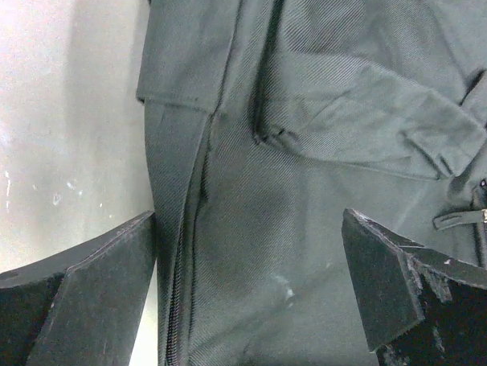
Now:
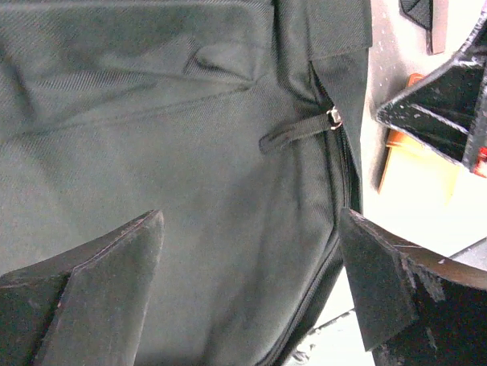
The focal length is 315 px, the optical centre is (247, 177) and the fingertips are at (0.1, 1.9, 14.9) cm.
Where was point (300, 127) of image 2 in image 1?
[464, 216]
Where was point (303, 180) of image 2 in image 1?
[457, 254]
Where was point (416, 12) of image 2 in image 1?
out of view
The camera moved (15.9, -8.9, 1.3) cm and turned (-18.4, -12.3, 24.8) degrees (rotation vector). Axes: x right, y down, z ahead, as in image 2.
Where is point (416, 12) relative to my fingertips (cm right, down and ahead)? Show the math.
In image 1: out of view, so can't triangulate
Estimated depth ~ 24.2 cm
Right of the camera ~ 13.2 cm
Down from the camera ~ -12.9 cm
Offset = (right, down, depth) - fingertips = (13.2, -12.9, 24.2) - (0.1, 1.9, 14.9) = (13.1, -14.8, 9.3) cm
If I closed now, would that point be between the fingertips? no
